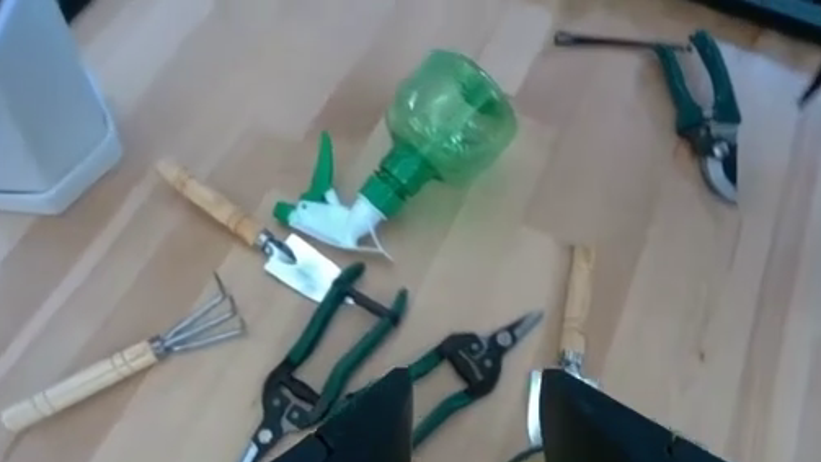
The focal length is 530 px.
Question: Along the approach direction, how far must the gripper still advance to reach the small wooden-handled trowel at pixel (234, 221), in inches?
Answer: The small wooden-handled trowel at pixel (234, 221) is 11.0 inches ahead.

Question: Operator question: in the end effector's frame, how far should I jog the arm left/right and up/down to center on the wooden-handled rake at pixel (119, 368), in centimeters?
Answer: The sideways and vertical offset from the gripper's axis to the wooden-handled rake at pixel (119, 368) is 20.9 centimeters left and 10.3 centimeters down.

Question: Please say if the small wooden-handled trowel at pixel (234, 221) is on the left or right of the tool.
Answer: Left, as far as I can tell.

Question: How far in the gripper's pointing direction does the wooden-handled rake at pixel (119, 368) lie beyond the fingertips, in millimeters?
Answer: About 207 millimeters along the axis.

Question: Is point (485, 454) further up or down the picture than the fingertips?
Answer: Point (485, 454) is further down in the picture.

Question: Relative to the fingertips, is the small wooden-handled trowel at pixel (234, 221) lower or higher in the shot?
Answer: The small wooden-handled trowel at pixel (234, 221) is higher in the shot.

